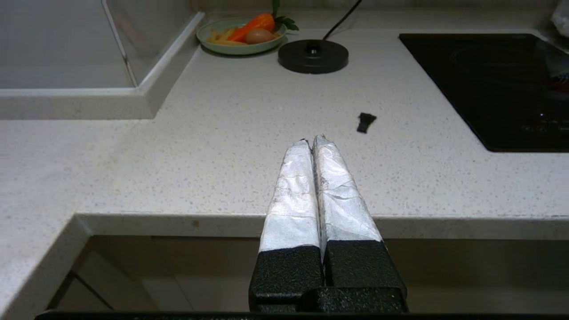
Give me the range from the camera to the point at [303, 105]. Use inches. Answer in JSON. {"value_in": 18.1}
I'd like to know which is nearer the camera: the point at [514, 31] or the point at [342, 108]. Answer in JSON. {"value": "point at [342, 108]"}
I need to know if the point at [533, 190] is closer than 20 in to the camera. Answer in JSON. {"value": true}
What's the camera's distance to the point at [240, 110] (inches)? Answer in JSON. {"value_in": 17.8}
